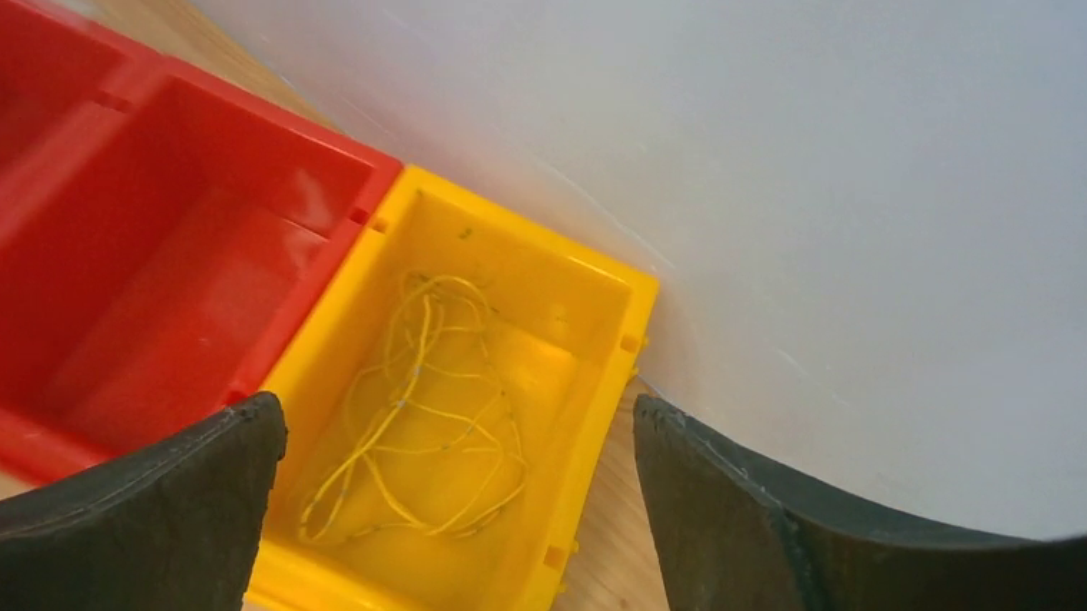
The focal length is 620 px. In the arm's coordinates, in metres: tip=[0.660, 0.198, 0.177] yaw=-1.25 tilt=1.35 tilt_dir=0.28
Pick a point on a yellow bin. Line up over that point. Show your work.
Yellow bin: at (451, 372)
Spot straight below the gripper: (415, 520)
Error right in the picture ≈ 0.014 m
Error up in the picture ≈ 0.071 m
Picture right, in the arm's axes = (cos(yaw), sin(yaw)) = (cos(-1.25), sin(-1.25)) = (0.315, -0.949)
Picture up, in the arm's axes = (-sin(yaw), cos(yaw)) = (0.949, 0.315)
Move = error right × picture right + error up × picture up = 0.014 × (0.315, -0.949) + 0.071 × (0.949, 0.315) = (0.072, 0.009) m
Goal = tip + move = (0.660, 0.198) + (0.072, 0.009) = (0.732, 0.207) m
Length of the move = √(0.072² + 0.009²) = 0.073 m
Lined up before the move (within 0.02 m)? 0.073 ≥ 0.02, so no
